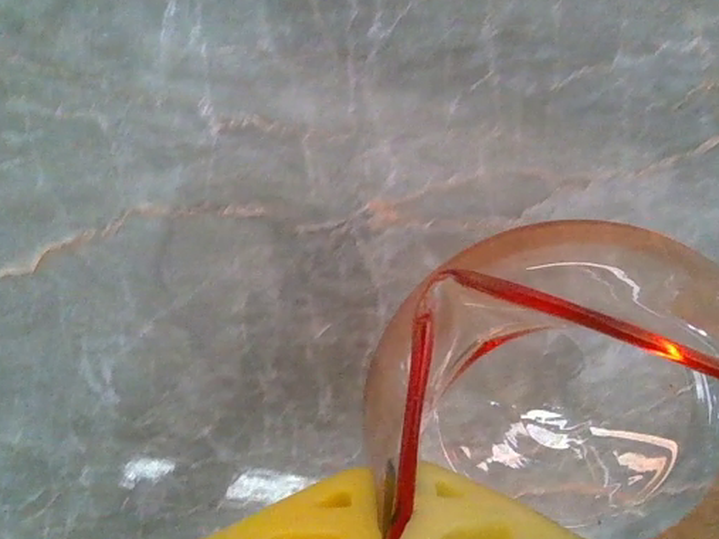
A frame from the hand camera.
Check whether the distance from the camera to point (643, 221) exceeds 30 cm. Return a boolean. false
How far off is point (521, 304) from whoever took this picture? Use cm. approx. 17.4 cm
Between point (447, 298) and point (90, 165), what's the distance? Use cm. approx. 11.6 cm
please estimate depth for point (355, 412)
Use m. approx. 0.180 m
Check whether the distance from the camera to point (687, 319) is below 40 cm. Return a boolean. true
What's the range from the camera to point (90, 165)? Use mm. approx. 172 mm
